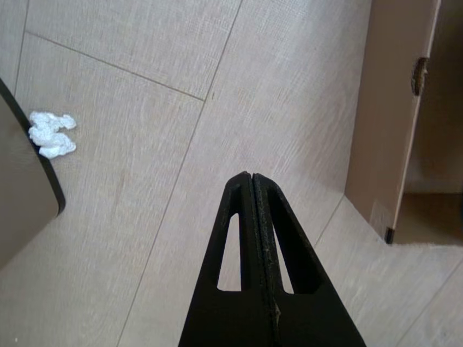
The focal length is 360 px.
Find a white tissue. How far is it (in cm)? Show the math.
Location: (54, 142)
Edges: (51, 158), (52, 113)
Size in pixels = √((52 - 51)² + (158 - 113)²) = 45 px
Actual size ≈ 5.2 cm
Distance = focal length · actual size / size in pixels = 360 · 5.2 / 45 = 41.6 cm
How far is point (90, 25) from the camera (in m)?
0.371
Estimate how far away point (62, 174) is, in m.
0.437
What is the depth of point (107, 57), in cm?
38.4
